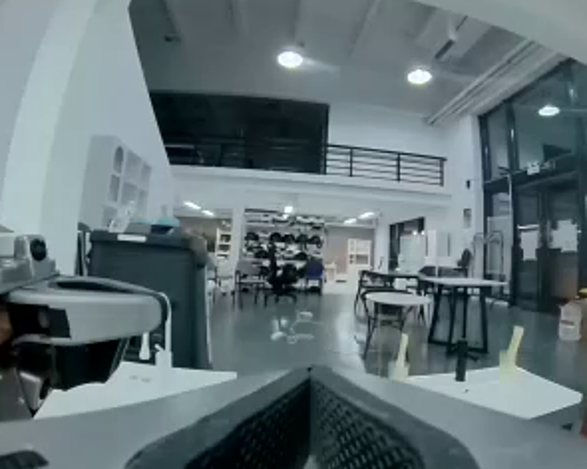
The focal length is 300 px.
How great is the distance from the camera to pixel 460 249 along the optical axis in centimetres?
676.8

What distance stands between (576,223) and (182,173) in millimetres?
7934

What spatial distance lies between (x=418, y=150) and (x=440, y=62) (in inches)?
92.10

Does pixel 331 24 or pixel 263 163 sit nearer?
pixel 331 24

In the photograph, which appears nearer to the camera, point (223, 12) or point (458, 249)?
point (223, 12)

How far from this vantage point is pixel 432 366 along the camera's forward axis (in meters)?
2.441

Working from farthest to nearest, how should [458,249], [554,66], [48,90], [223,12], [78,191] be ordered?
[458,249] → [223,12] → [554,66] → [78,191] → [48,90]

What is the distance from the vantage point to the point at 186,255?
141.3cm

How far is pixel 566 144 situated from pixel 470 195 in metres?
2.602

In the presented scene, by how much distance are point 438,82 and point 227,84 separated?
18.185ft

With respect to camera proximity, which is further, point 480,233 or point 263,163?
point 263,163

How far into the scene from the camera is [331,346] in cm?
305.1

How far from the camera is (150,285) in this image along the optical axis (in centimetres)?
135.0

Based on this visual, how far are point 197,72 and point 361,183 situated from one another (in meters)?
4.941

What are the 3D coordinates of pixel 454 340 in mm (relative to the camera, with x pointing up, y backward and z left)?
(-1282, -3183, -1890)

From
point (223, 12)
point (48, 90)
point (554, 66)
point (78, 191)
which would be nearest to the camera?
point (48, 90)

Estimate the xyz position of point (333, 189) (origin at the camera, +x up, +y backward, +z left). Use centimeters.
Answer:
(106.0, -700.0, -93.9)

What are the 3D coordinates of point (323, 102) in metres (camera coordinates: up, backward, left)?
(3.386, -7.241, -0.738)

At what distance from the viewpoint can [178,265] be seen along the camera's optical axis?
54.80 inches

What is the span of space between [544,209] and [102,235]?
6407 millimetres

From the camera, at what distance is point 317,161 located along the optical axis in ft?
24.871

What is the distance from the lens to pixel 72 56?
94.2 cm

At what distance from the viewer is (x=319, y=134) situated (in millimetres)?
7642
